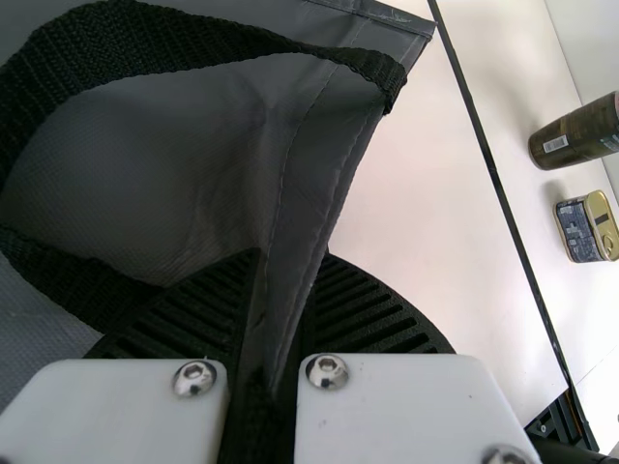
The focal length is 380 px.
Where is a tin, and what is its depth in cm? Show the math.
Position in the image: (585, 221)
Edges: (578, 198), (598, 260)
Apparent size = √((598 - 578)² + (260 - 198)²) = 65 px
Actual size ≈ 9.0 cm
Depth = focal length × actual size / apparent size = 380 × 9.0 / 65 = 52.6 cm
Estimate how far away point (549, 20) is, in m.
0.656
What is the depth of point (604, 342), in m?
0.558
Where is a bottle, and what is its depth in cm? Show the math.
Position in the image: (583, 135)
Edges: (570, 113), (590, 159)
Apparent size = √((590 - 570)² + (159 - 113)²) = 50 px
Actual size ≈ 6.9 cm
Depth = focal length × actual size / apparent size = 380 × 6.9 / 50 = 52.4 cm
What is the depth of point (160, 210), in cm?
21.3
